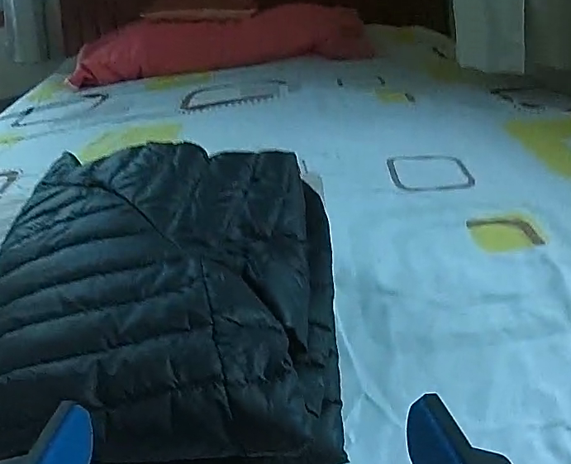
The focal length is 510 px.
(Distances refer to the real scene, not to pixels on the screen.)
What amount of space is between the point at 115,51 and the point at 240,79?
0.45 m

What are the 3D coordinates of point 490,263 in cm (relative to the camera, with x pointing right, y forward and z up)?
(19.7, 46.4, -2.7)

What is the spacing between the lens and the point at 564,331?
1.220 feet

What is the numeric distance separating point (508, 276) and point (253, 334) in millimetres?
286

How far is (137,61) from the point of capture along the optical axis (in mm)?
1385

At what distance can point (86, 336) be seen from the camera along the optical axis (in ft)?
0.87

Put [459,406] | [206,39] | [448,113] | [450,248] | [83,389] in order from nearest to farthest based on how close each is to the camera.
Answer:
[83,389]
[459,406]
[450,248]
[448,113]
[206,39]

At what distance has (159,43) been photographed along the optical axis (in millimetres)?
1401

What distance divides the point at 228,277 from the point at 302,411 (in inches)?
3.57

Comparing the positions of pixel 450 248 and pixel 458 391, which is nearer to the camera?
pixel 458 391

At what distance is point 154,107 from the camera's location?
1.06 m

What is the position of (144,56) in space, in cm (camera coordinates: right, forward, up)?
(-40.1, 138.7, 51.6)

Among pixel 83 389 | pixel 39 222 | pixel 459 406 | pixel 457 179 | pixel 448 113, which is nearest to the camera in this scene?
pixel 83 389

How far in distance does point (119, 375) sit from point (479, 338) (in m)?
0.27

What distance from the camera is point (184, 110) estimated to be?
1.01 meters

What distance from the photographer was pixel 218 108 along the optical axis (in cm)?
98.6

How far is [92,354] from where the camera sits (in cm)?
25.4

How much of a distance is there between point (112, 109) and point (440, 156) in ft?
2.42

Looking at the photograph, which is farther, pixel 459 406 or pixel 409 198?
pixel 409 198

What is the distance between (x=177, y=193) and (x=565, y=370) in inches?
13.01

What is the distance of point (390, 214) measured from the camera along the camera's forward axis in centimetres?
56.1

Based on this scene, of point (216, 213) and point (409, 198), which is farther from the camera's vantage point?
point (409, 198)

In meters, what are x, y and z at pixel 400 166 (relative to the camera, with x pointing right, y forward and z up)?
(0.155, 0.675, 0.089)
